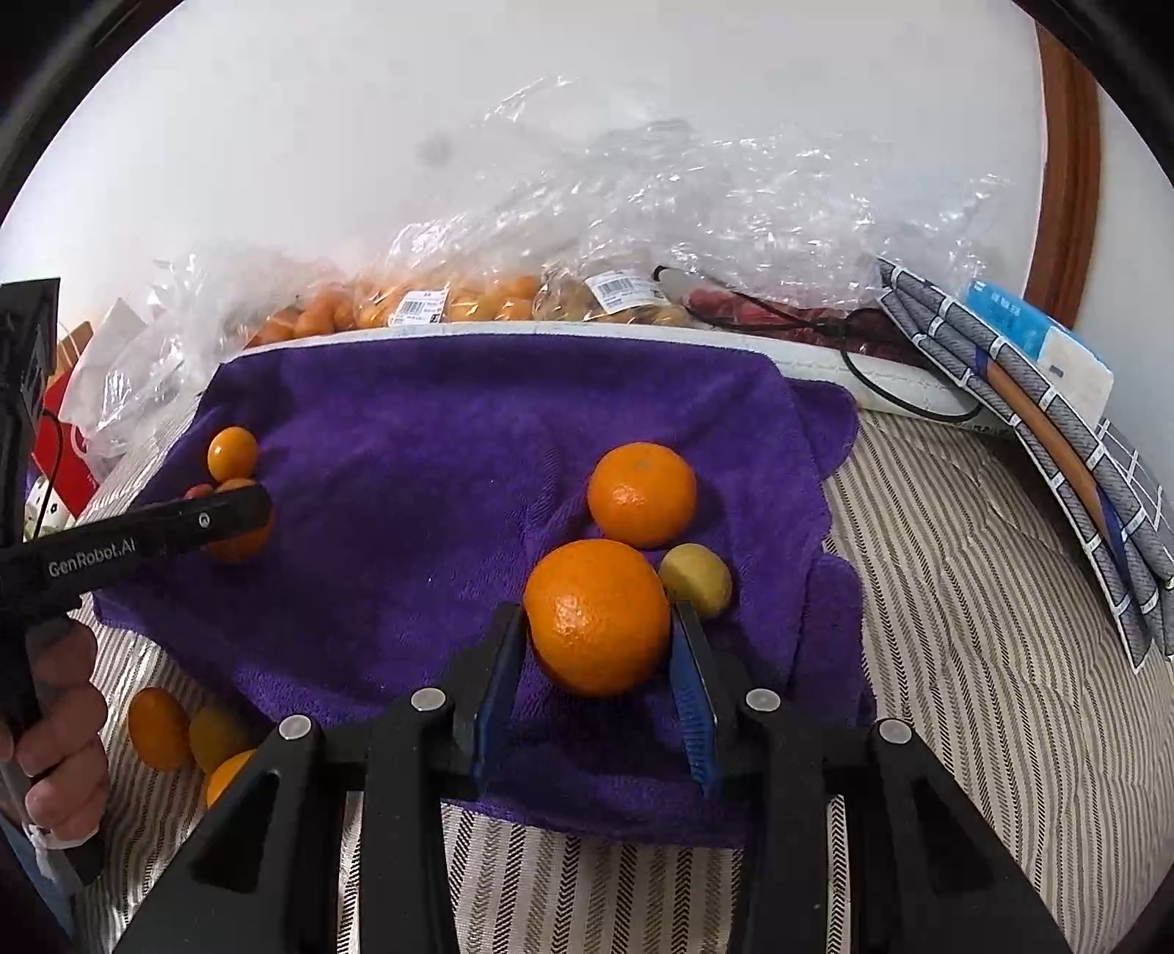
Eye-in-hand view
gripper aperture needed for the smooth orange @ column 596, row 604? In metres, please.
0.034 m
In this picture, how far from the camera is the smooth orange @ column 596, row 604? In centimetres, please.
10.4 cm
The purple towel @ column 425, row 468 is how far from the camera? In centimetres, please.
20.4 cm
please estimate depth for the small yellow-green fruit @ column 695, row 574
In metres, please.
0.136 m
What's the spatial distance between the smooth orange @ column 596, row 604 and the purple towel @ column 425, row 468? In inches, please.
5.3 in
